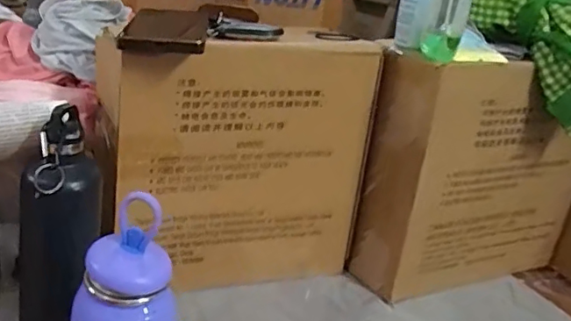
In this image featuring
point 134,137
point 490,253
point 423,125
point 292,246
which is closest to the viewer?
point 134,137

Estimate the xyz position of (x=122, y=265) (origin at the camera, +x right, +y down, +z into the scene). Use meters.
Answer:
(-0.113, 0.073, 0.383)

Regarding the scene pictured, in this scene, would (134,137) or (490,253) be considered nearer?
(134,137)

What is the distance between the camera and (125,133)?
1.719 feet

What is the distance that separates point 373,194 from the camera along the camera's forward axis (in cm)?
67.8

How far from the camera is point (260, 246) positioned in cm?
64.1

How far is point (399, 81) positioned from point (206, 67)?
212 mm

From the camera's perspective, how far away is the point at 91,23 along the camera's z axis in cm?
63.0

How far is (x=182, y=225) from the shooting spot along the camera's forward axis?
1.935 ft

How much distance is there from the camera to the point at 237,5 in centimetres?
78.8

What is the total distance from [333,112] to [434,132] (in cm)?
10.1

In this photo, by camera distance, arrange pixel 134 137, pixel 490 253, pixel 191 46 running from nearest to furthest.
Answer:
pixel 191 46 → pixel 134 137 → pixel 490 253

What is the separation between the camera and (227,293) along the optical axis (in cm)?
62.8

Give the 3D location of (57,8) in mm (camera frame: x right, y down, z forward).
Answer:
(-276, -185, 636)

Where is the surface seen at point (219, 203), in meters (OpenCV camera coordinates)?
(-0.071, 0.045, 0.599)

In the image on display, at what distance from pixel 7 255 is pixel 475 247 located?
0.55 metres

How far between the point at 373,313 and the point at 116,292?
0.35 meters

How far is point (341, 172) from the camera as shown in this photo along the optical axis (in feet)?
2.14

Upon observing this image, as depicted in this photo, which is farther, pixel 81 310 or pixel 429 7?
pixel 429 7

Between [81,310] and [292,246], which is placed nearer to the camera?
[81,310]

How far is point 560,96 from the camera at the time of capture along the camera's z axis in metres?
0.64

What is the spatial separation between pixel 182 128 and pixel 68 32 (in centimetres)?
22.2

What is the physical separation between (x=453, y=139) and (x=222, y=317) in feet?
0.99
